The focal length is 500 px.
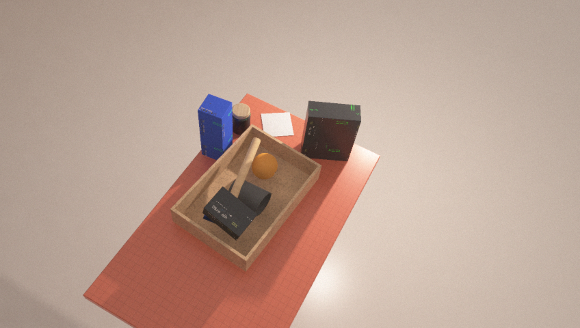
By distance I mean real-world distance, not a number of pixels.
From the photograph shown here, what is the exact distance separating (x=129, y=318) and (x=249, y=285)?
1.042ft

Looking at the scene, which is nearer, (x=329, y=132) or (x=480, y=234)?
(x=329, y=132)

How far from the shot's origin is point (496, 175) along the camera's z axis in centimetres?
272.4

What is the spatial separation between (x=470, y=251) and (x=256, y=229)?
1436 mm

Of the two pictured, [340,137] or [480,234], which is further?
[480,234]

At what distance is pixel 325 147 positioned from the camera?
155.0cm

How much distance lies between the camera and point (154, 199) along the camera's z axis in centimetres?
245.2

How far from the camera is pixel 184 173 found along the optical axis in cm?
152.6

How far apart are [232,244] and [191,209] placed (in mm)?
166

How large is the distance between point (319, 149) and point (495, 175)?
5.121ft

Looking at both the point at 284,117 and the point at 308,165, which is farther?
the point at 284,117

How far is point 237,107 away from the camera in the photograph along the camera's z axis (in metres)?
1.567

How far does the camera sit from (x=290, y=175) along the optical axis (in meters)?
1.552

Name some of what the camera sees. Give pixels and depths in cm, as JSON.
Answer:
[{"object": "box", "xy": [330, 130], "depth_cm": 147.8}, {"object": "cup", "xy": [253, 197], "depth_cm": 141.1}, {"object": "tile", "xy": [278, 124], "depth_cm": 166.3}]

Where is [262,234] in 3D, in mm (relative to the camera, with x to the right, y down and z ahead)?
(-80, 202, 1432)

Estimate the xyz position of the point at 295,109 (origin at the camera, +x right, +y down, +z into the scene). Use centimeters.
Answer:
(3.0, -31.3, 285.9)

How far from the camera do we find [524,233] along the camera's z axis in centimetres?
253.5

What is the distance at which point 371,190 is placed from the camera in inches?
102.25
